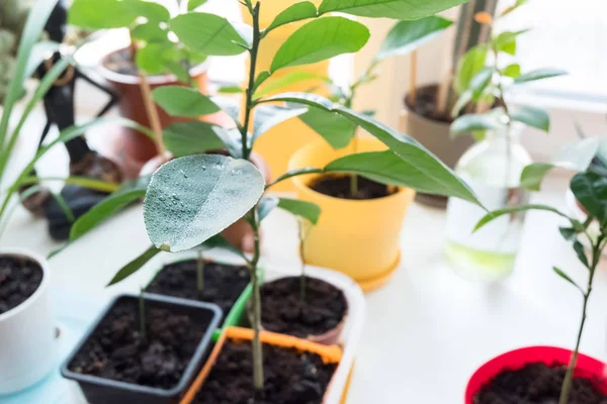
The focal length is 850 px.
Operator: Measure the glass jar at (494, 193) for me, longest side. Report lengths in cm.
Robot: 14.1
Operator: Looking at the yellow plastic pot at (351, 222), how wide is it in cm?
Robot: 10.8
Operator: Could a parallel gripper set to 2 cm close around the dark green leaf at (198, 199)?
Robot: Nope
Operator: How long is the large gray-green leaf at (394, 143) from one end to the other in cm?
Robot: 12.9
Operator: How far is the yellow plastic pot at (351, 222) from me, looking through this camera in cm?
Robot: 73.5
